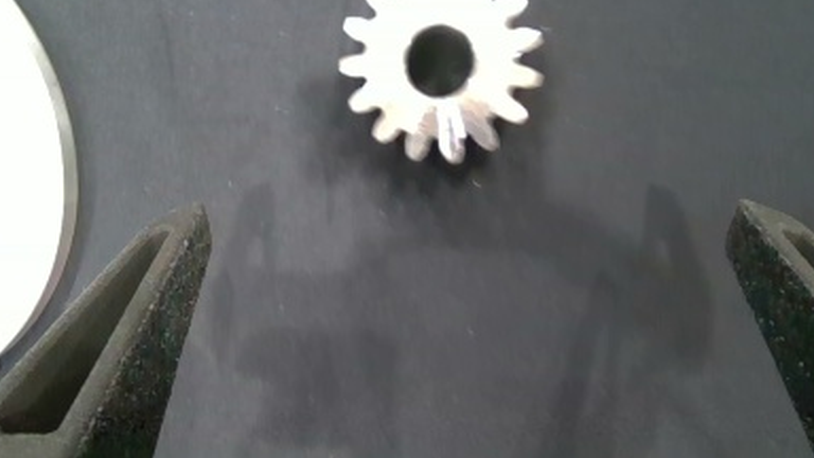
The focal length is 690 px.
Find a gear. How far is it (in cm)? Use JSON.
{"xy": [441, 66], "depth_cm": 16.8}
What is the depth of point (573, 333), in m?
0.18
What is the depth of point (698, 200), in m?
0.17
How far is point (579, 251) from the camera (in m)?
0.18
